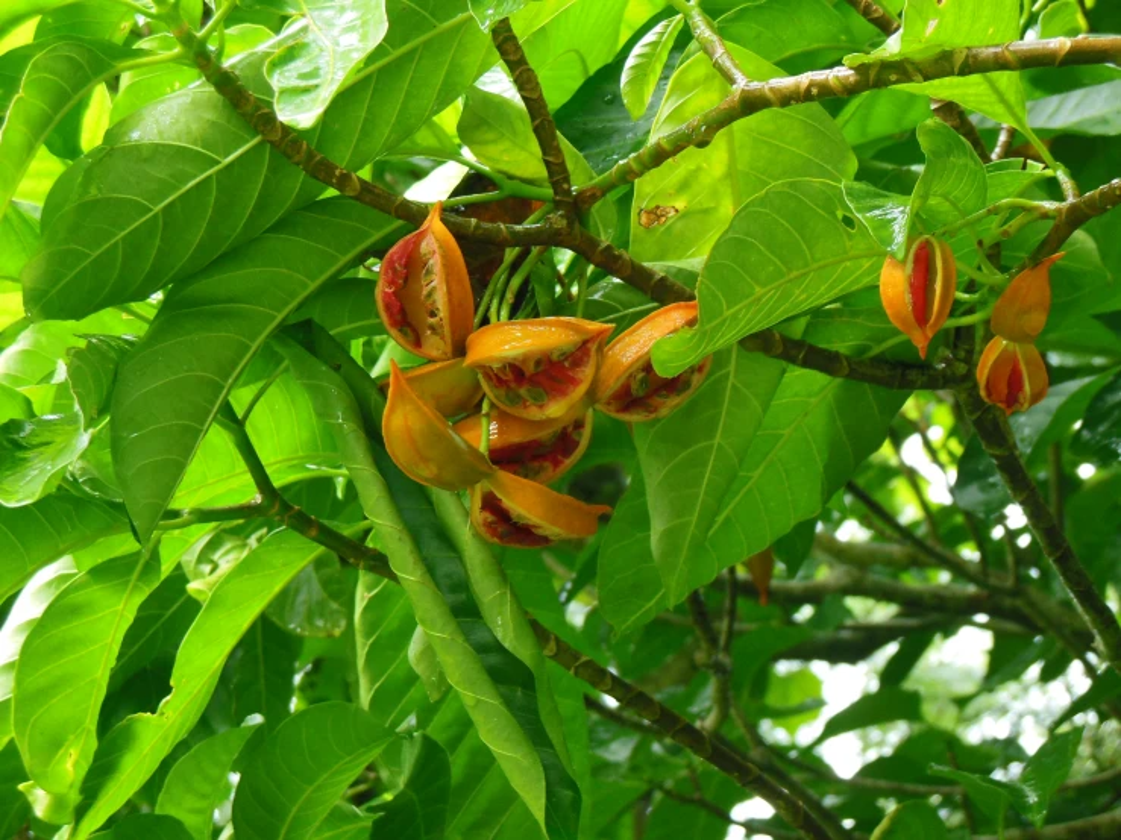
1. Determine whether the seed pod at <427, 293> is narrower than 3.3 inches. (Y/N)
Y
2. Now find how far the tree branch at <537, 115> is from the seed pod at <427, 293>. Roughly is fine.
3 inches
